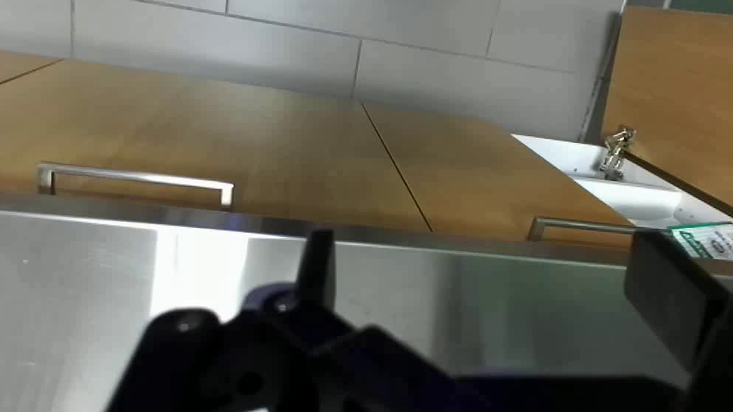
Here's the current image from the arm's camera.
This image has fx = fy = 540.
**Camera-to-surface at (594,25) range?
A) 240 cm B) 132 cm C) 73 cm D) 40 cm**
B)

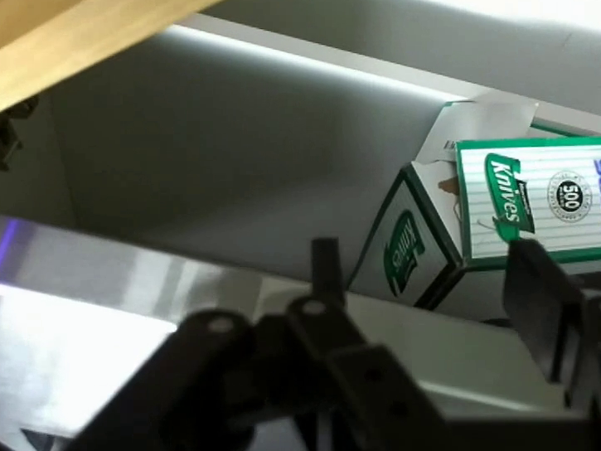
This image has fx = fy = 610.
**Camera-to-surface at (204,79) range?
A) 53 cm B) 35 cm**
A)

